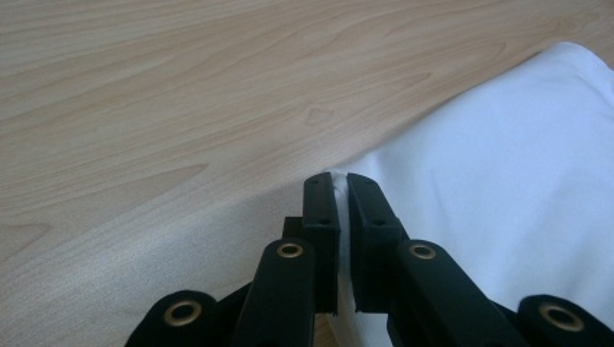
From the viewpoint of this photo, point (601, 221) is 18.4 centimeters away.
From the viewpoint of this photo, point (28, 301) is 12.3 centimeters away.
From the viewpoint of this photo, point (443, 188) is 17.4 centimeters away.
